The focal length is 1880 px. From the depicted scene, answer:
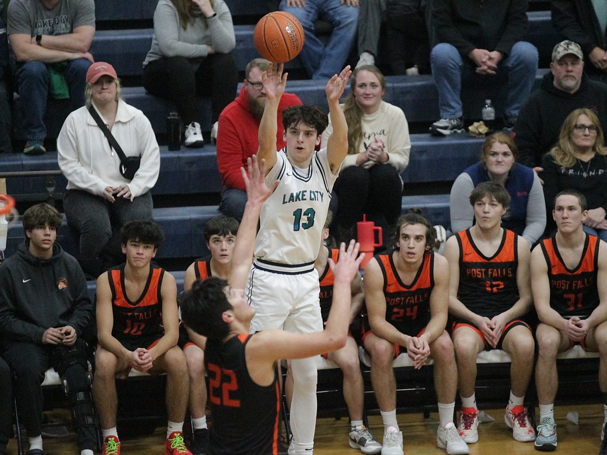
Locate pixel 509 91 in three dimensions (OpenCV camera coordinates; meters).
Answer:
(1.88, -1.24, 17.17)

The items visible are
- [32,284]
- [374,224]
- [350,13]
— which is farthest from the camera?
[350,13]

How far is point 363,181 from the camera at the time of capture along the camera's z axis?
14.2 m

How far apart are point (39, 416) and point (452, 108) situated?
644cm

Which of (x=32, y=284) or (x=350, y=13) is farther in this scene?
(x=350, y=13)

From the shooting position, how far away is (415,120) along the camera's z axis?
17585 millimetres

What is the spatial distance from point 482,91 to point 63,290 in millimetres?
6388

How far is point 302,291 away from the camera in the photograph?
10445 millimetres

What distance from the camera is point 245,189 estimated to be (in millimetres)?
14326

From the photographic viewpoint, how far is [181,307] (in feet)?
26.6

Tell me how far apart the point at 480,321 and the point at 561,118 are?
340 cm

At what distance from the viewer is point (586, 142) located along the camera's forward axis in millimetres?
14773

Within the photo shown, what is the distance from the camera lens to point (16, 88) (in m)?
16.5

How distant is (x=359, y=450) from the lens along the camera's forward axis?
12.4 metres

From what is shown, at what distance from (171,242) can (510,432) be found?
11.7 ft

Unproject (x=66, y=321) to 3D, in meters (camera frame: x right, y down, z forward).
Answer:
(-1.57, 0.62, 12.41)

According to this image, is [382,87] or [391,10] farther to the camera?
[391,10]

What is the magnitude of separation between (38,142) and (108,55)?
1.88 meters

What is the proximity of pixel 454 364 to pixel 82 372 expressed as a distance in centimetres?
249

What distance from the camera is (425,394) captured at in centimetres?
1379

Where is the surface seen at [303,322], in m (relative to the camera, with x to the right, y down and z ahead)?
(0.00, 0.53, 10.51)

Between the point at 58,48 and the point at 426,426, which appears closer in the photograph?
the point at 426,426

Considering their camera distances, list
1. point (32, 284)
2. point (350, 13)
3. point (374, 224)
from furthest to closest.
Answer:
point (350, 13), point (374, 224), point (32, 284)
